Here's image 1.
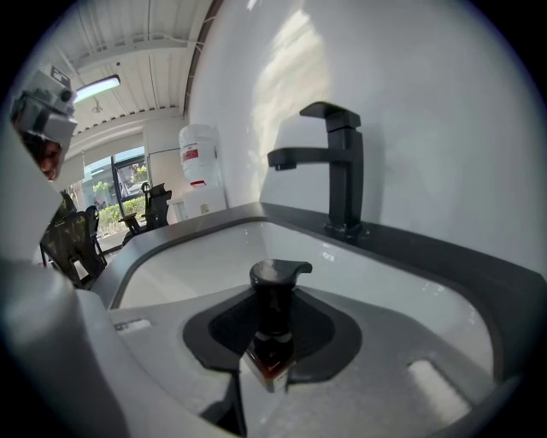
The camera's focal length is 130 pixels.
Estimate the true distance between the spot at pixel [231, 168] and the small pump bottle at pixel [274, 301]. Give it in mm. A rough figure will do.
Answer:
Best guess: 753 millimetres.
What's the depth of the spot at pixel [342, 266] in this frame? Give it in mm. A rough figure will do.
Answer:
It's about 164 millimetres away.
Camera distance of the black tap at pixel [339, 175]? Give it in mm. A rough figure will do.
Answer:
The black tap at pixel [339, 175] sits about 170 millimetres away.
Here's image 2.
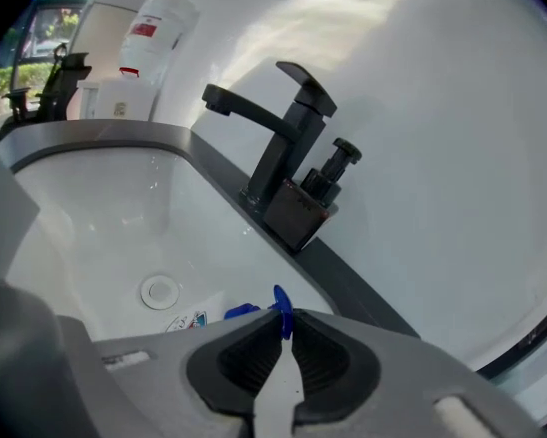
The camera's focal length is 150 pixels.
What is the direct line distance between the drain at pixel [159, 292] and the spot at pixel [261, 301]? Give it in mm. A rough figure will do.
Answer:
Estimated: 164 millimetres.
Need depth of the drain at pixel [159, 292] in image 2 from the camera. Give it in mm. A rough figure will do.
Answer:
191 millimetres.
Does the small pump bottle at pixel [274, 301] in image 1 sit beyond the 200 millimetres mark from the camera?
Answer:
no
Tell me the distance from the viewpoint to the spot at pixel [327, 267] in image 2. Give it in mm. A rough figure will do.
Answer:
It's about 196 millimetres away.
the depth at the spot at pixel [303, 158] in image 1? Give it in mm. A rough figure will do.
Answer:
About 116 millimetres.
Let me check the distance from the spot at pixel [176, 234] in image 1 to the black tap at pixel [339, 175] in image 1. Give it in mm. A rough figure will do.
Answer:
Estimated: 356 millimetres.
